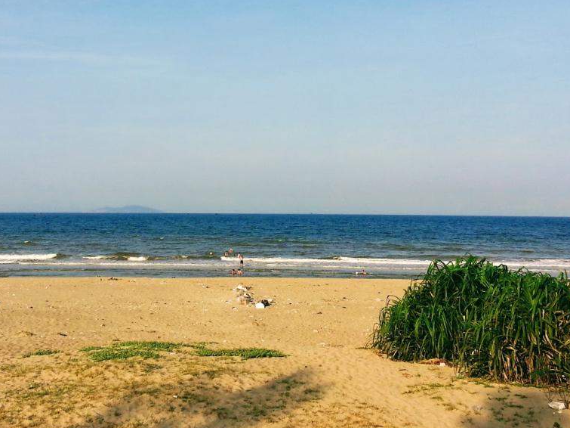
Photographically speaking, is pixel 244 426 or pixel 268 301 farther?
pixel 268 301

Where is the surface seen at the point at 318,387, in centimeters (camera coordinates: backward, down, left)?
(-967, 286, -54)

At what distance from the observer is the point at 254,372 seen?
10.3 m

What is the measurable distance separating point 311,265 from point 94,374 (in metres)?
31.1

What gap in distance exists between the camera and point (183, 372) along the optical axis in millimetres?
9980

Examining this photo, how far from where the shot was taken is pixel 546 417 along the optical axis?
807cm

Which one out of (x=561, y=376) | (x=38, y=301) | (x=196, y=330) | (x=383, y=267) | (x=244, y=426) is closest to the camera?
(x=244, y=426)

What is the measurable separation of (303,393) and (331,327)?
789 centimetres

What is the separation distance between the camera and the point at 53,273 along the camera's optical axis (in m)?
33.6

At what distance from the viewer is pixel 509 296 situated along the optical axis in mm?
10021

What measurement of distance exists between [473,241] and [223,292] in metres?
48.5

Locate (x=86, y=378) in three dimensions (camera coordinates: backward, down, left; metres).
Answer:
(-9.55, 2.75, 3.33)

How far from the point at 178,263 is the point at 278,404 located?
32656 millimetres

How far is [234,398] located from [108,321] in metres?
9.01

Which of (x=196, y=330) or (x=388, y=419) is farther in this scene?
(x=196, y=330)

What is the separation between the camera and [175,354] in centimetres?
1163

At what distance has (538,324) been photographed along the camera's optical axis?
31.5 feet

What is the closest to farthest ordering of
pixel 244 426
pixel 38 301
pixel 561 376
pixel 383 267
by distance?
pixel 244 426 < pixel 561 376 < pixel 38 301 < pixel 383 267

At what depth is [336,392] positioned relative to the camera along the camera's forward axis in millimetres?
9493

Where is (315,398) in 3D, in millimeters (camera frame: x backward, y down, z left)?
(-9132, 2861, -455)

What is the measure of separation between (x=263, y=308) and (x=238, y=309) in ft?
2.88

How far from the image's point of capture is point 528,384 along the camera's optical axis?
9467mm

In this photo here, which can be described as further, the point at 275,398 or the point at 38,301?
the point at 38,301
